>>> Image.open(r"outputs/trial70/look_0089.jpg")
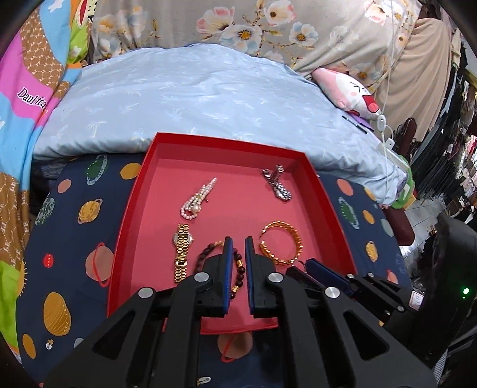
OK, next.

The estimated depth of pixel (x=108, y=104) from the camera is 27.6cm.
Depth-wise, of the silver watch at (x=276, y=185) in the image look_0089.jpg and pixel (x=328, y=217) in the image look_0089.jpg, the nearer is pixel (x=328, y=217) in the image look_0089.jpg.
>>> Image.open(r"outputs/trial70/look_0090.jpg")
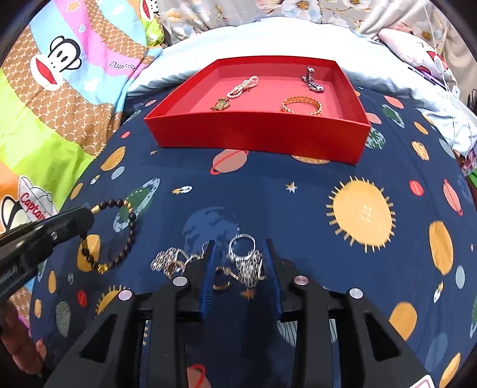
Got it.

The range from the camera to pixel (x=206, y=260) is 9.8cm.
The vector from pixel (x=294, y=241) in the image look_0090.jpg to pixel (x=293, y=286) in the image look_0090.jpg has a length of 6.2cm.
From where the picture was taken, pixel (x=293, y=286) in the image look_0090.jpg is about 7.3cm away.
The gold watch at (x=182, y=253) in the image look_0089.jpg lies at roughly 17.9cm from the camera.
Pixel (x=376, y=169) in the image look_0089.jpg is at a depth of 42.5cm.
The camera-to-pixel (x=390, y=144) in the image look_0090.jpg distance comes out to 16.8cm.
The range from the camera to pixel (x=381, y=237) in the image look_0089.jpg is 28.1cm.
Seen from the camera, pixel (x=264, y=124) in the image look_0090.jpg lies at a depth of 15.4cm.
